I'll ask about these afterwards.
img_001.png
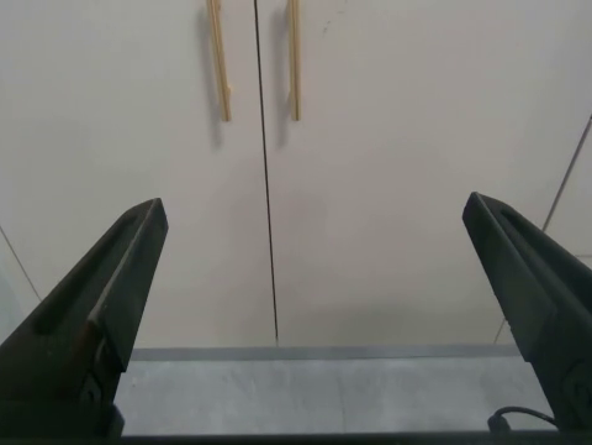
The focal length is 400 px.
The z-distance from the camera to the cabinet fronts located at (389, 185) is 54.2 centimetres.
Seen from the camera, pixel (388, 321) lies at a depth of 70.8 centimetres.
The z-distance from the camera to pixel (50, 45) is 41.6 centimetres.
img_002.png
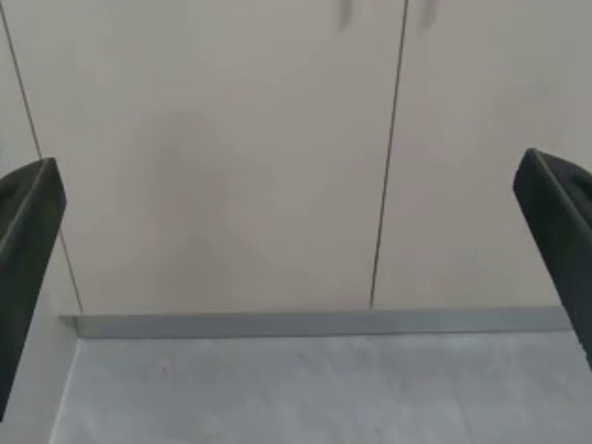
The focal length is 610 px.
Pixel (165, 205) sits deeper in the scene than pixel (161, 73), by 10.0 centimetres.
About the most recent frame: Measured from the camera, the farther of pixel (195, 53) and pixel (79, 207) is pixel (79, 207).
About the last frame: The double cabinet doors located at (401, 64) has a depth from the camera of 63.0 centimetres.
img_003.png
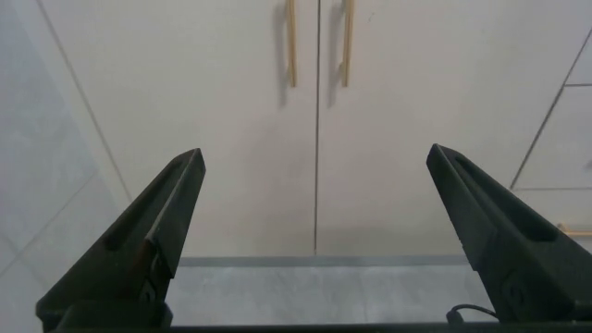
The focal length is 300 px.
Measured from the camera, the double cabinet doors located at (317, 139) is 54.4 centimetres away.
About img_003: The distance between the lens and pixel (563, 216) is 68.7 centimetres.
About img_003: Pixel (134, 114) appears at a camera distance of 50.2 centimetres.
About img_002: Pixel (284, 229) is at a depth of 74.6 centimetres.
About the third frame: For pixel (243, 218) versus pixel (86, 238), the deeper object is pixel (243, 218).
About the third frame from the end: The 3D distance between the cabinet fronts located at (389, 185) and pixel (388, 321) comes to 28.0 centimetres.
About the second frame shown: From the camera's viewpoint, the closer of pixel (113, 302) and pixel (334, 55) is pixel (334, 55).
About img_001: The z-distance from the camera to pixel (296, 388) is 76.9 centimetres.
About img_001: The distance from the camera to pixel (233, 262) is 60.8 centimetres.
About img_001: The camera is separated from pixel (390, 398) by 75.0 centimetres.
